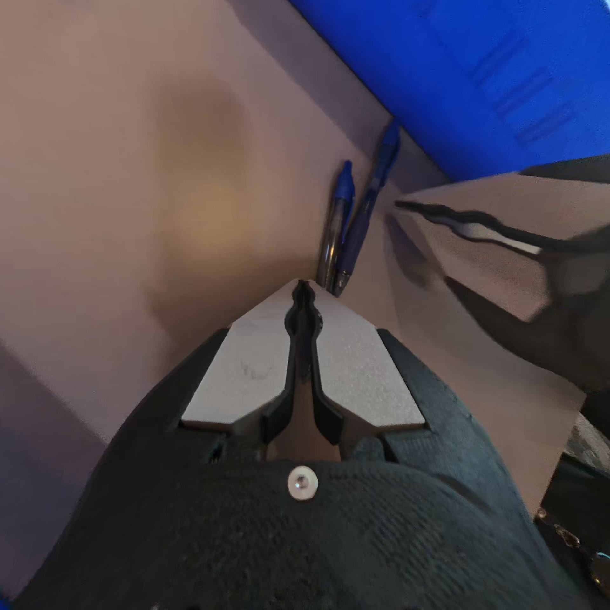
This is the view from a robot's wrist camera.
The distance from the camera to the spot at pixel column 180, row 70 is 14.5cm.
Between the spot at pixel column 131, row 286 and the spot at pixel column 280, row 48, the lens is nearest to the spot at pixel column 131, row 286.
Straight-line distance, the spot at pixel column 131, row 286 to the spot at pixel column 180, row 70: 12.6cm.
In camera coordinates, the spot at pixel column 200, row 193 has a depth of 14.2cm.
In this image, the depth of the spot at pixel column 334, row 193 is roughly 16.7cm.
The estimated depth of the spot at pixel column 19, row 202 from the camera is 11.5cm.
The direct distance between the spot at pixel column 200, row 193 and the spot at pixel column 334, row 193 works out to 8.2cm.
The distance from the camera to the spot at pixel column 37, row 425 is 10.9cm.
